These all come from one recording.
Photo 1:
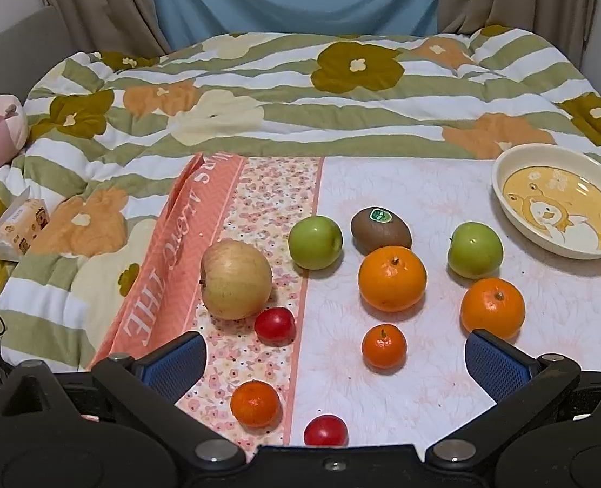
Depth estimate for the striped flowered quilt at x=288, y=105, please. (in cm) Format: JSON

{"result_cm": 95.3}

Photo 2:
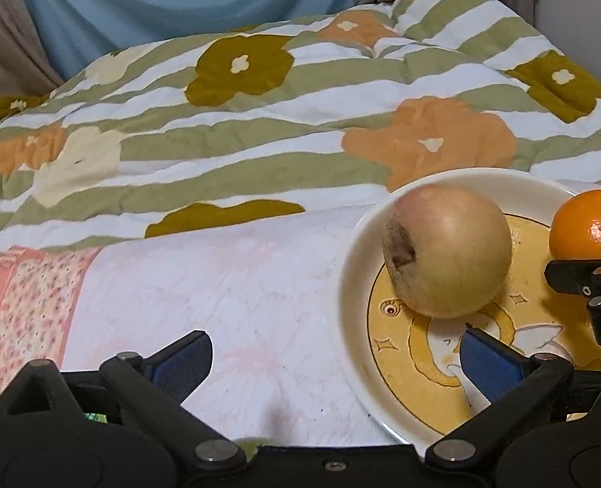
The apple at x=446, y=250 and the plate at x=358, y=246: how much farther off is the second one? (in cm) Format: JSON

{"result_cm": 5.1}

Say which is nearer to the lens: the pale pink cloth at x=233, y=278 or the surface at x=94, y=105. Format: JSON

{"result": "pale pink cloth at x=233, y=278"}

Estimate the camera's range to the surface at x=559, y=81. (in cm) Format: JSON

{"result_cm": 64.8}

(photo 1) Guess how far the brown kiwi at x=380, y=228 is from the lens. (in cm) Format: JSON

{"result_cm": 39.1}

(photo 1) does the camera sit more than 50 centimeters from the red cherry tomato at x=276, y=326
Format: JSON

{"result": false}

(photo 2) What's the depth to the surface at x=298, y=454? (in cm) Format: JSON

{"result_cm": 6.2}

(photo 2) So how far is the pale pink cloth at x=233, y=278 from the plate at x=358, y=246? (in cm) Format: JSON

{"result_cm": 9.3}

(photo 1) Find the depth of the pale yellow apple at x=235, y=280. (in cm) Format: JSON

{"result_cm": 33.6}

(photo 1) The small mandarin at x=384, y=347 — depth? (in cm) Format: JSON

{"result_cm": 31.3}

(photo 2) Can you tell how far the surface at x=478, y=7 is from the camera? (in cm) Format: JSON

{"result_cm": 80.4}

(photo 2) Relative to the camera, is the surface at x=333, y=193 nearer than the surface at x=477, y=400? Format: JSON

{"result": false}

